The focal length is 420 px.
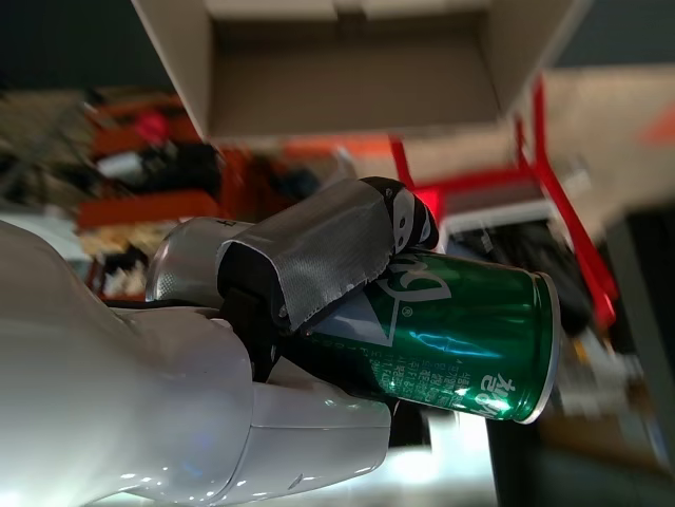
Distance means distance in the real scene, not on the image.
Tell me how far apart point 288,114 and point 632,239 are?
239.2cm

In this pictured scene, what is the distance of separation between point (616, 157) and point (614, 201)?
474 millimetres

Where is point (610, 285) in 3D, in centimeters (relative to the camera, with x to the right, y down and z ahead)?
(58.6, 6.4, 89.3)

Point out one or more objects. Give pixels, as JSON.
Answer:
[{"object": "green can", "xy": [454, 327]}]

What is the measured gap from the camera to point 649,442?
93.64 inches

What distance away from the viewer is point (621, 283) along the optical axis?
2.12 meters

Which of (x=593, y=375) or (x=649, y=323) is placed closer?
(x=649, y=323)

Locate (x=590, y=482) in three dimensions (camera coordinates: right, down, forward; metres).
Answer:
(1.675, 1.517, 2.751)

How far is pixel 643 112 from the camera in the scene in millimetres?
1519

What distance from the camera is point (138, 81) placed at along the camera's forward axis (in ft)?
1.15

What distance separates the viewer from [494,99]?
303 mm

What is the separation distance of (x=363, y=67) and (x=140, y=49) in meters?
0.17

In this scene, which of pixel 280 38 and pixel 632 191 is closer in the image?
pixel 280 38

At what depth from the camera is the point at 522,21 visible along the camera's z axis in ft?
0.82

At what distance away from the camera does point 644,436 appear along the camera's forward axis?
2.41m

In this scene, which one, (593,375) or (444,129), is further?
(593,375)

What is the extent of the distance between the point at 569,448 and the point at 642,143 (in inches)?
89.82

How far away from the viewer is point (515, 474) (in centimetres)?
325.5
